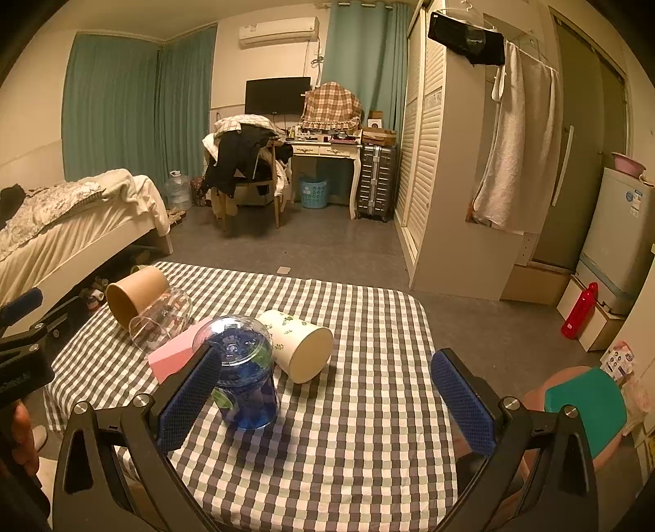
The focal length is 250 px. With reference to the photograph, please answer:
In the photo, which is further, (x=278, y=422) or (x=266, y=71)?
(x=266, y=71)

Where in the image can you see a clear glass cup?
(162,317)

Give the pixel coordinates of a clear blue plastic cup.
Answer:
[246,377]

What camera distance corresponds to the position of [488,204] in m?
0.988

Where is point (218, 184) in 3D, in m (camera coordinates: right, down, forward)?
(-0.772, -0.639, 1.586)

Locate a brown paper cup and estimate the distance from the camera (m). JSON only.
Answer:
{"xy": [135, 295], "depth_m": 0.267}

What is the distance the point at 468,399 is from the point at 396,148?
8.479 feet

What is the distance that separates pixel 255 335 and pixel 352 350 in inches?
6.41

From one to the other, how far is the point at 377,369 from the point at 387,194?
6.813ft

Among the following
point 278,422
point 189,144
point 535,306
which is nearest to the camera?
point 278,422

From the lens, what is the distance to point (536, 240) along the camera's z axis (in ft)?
3.487

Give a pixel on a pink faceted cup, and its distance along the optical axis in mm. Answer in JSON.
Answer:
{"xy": [172, 356], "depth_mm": 218}

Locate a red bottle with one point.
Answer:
(579, 311)

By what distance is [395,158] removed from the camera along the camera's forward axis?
2013 millimetres

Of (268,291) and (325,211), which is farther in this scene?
(325,211)

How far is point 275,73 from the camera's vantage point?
2003 millimetres

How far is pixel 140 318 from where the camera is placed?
0.829ft

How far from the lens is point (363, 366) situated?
0.974ft

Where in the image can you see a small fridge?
(618, 233)

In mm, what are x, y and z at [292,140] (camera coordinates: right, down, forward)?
(-325, -1241, 2086)

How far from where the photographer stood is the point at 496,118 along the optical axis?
795 millimetres

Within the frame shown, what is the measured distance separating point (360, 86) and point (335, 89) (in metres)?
0.257

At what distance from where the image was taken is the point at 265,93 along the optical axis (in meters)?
2.104
